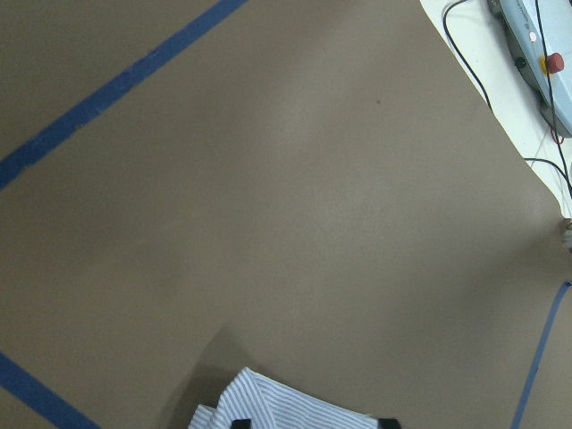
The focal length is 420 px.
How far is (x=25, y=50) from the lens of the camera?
20.3 cm

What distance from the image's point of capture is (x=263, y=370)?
242 millimetres

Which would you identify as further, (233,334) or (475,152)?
(475,152)

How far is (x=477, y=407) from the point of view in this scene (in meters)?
0.330

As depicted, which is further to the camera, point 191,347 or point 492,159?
point 492,159

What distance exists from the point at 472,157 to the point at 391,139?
0.330 ft

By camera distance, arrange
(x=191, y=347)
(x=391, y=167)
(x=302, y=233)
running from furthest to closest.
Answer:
1. (x=391, y=167)
2. (x=302, y=233)
3. (x=191, y=347)

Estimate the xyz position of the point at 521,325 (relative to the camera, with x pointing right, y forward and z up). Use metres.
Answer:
(0.214, 0.378, -0.099)

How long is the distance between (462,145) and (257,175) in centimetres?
21.3

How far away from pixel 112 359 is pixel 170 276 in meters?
0.048

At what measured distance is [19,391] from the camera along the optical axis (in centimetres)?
18.1

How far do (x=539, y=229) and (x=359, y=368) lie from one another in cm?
26.5

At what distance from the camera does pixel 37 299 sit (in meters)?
0.190

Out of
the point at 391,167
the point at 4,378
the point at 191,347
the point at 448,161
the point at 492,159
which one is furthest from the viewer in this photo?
the point at 492,159

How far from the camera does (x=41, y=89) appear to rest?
204 millimetres

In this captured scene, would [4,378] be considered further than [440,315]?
No

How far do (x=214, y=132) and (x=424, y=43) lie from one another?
0.227 m

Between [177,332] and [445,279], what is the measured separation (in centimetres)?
21.9

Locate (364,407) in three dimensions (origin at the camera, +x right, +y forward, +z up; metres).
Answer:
(0.051, 0.273, -0.126)

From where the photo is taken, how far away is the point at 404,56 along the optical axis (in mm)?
351

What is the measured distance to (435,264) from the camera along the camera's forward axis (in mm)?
332

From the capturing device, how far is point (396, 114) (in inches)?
13.20

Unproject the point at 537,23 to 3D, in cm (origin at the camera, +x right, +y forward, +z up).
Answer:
(38.2, 62.9, 29.4)
